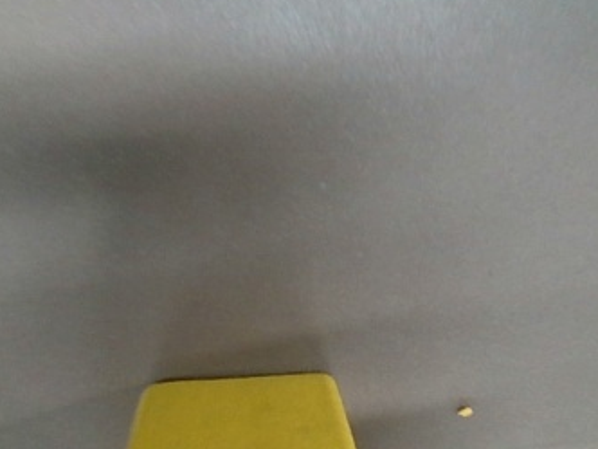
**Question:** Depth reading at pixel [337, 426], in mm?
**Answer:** about 149 millimeters

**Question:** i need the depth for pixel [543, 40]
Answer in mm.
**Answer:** about 163 millimeters

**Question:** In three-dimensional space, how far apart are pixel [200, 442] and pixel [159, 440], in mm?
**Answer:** about 9 millimeters

